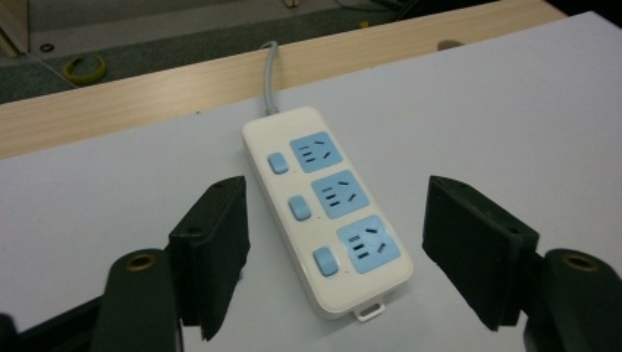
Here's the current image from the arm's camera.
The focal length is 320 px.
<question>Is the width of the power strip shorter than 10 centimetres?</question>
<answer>yep</answer>
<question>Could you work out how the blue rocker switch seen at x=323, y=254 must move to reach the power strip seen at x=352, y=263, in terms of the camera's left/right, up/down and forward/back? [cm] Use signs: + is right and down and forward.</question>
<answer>(1.9, 0.6, 0.0)</answer>
